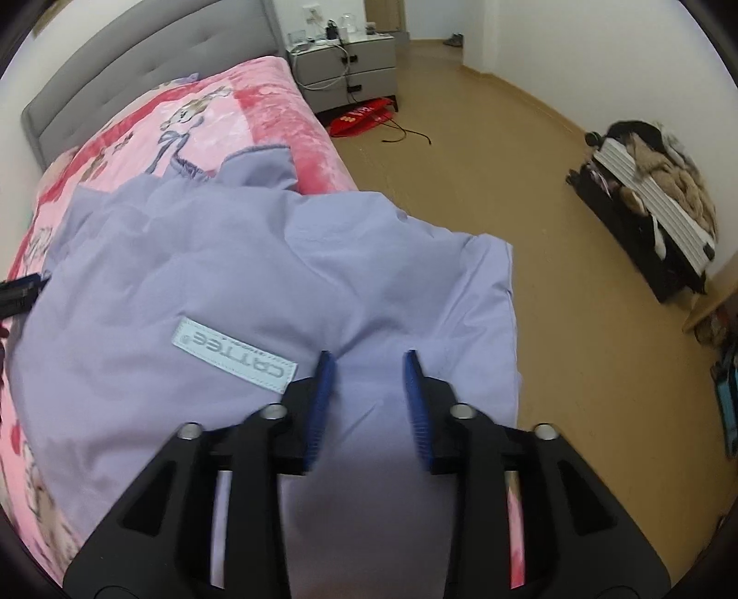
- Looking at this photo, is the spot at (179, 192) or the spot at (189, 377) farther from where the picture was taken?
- The spot at (179, 192).
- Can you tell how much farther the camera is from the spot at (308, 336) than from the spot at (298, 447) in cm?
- 4 cm.
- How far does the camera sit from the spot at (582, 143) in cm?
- 107 cm.
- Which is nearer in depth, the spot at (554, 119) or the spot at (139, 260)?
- The spot at (139, 260).
